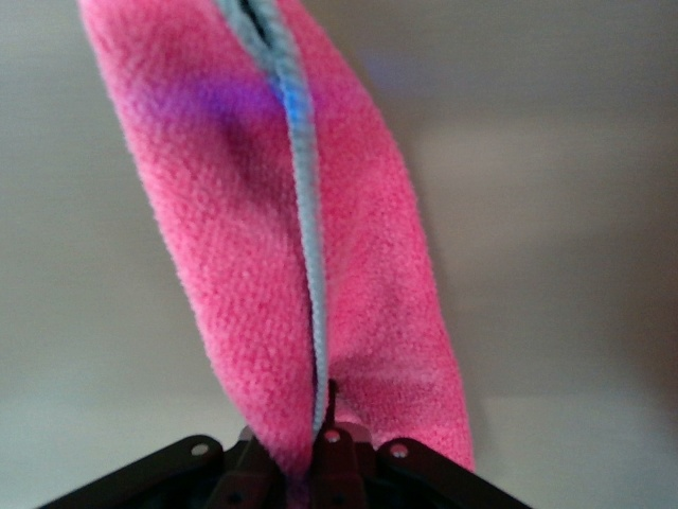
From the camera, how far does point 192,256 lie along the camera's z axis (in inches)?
3.81

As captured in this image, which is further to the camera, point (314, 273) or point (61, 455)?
point (61, 455)

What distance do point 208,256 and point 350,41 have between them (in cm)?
6.5

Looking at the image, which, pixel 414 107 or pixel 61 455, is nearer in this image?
pixel 414 107

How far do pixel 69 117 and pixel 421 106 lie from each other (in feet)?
0.34

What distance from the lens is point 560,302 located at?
140mm

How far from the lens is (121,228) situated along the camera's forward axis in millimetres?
143

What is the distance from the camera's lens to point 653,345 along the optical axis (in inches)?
5.71

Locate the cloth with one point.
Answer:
(266, 264)

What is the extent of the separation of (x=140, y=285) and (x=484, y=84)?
0.14 metres

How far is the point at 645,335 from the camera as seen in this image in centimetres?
14.3

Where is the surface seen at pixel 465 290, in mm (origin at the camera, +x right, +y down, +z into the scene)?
(43, 12, 141)

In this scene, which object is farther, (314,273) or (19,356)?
(19,356)

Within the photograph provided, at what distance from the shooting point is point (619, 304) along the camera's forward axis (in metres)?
0.14

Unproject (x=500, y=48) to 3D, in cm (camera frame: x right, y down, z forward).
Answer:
(4.0, -5.2, 10.3)

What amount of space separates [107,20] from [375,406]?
0.417 ft

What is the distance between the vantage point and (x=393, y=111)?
113 millimetres

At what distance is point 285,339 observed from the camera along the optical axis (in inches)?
4.06
